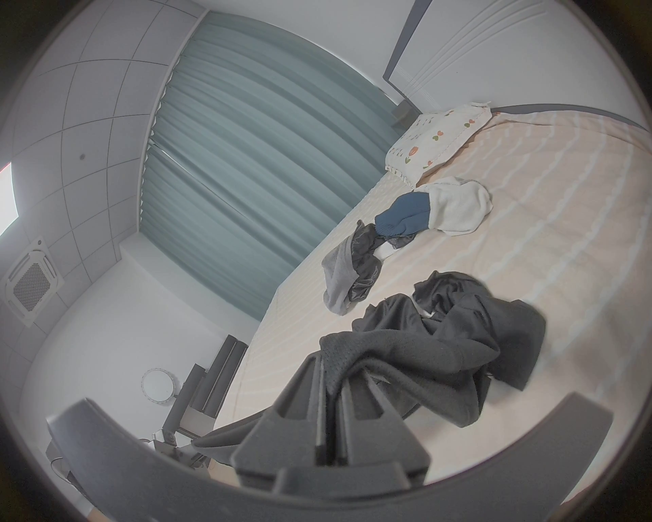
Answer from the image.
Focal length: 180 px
Compare point x=477, y=306 with point x=271, y=369: which one is closer to the camera? Use a full sentence.
Between point x=477, y=306 and point x=271, y=369, the one closer to the camera is point x=477, y=306.
What's the camera depth reading for point x=199, y=204 (centimetres)? Use a full sentence.
Point x=199, y=204 sits 174 cm from the camera.
Can you tell if point x=263, y=248 is closer to the camera than point x=240, y=390?
nope
From this vantage point, how far off is point x=224, y=384 (centimetres)? Use a full sentence.
The camera depth at point x=224, y=384 is 191 cm.
Tell me how far into the scene point x=270, y=225 sits, measured from the camera. [centimetres] Use a full sentence.
The camera depth at point x=270, y=225 is 178 cm.
